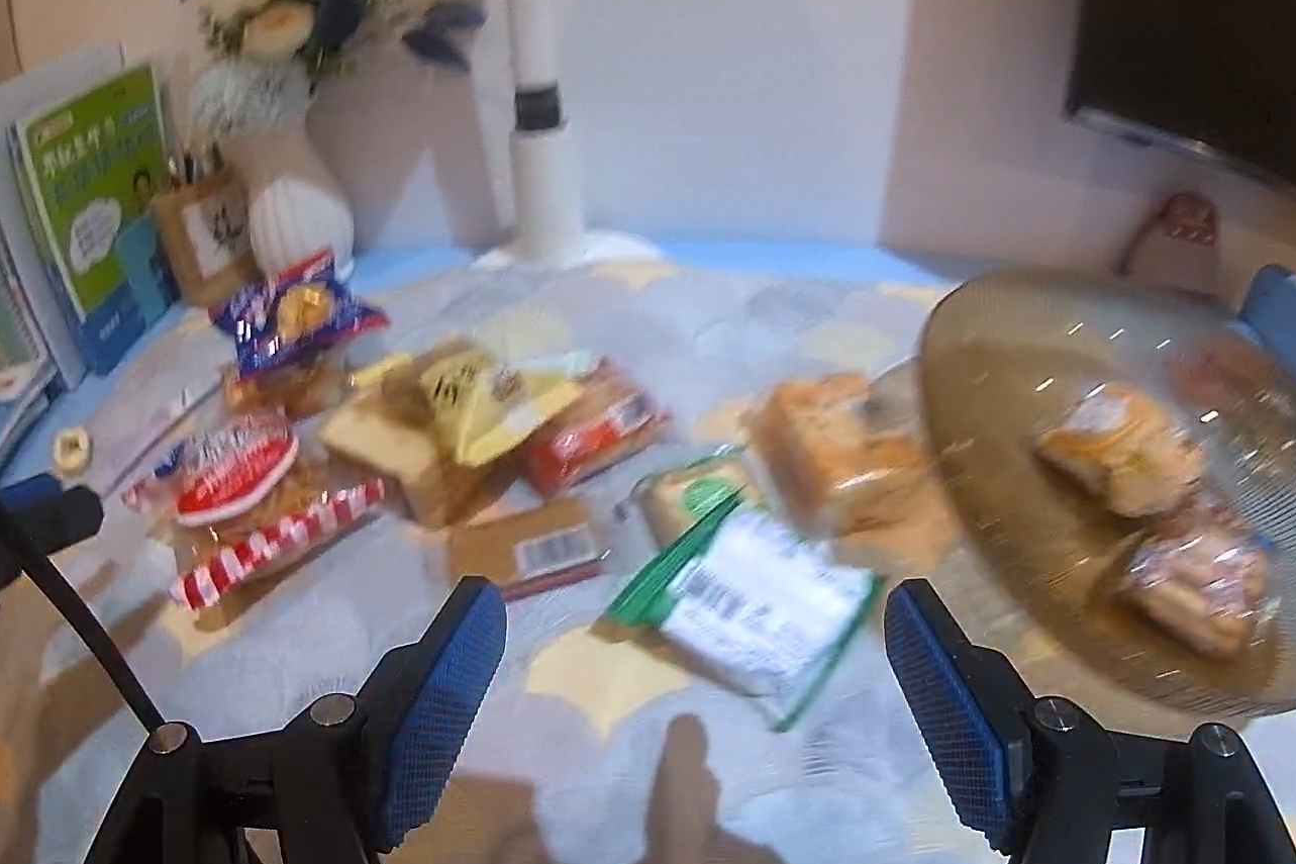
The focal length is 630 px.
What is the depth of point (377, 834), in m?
0.058
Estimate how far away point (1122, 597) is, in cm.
20.5
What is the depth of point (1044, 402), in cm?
29.5
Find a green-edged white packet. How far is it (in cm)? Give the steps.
Pixel: (757, 602)
Endpoints: (703, 666), (792, 533)
Size in the image = √((792 − 703)² + (666 − 533)²) = 160 px
True size ≈ 5.7 cm
Distance = focal length × true size ÷ size in the image = 630 × 5.7 ÷ 160 = 22.4 cm
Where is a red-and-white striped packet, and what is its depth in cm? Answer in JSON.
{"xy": [302, 530], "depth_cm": 22.5}
